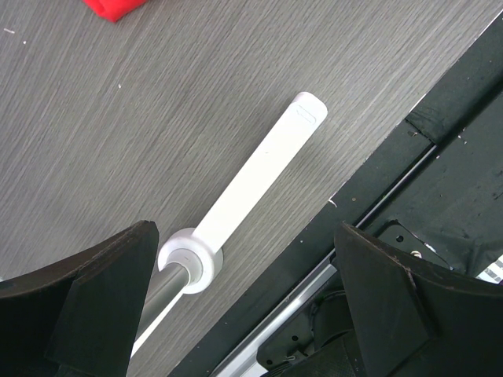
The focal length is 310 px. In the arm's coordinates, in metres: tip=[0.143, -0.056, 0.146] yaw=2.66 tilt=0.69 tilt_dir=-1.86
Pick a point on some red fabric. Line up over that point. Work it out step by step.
Red fabric: pixel (108, 13)
Where the gripper would land: (267, 184)
Gap right in the picture ≈ -0.138 m
Gap up in the picture ≈ 0.143 m
Picture right, in the arm's axes = (cos(yaw), sin(yaw)) = (cos(2.66), sin(2.66)) = (-0.886, 0.463)
Picture up, in the arm's axes = (-sin(yaw), cos(yaw)) = (-0.463, -0.886)
Move = gap right × picture right + gap up × picture up = -0.138 × (-0.886, 0.463) + 0.143 × (-0.463, -0.886) = (0.056, -0.191) m
New position = tip + move = (0.143, -0.056) + (0.056, -0.191) = (0.199, -0.247) m
Length of the move = √(0.056² + (-0.191)²) = 0.199 m
Lined up before moving (within 0.02 m)? 0.199 ≥ 0.02, so no
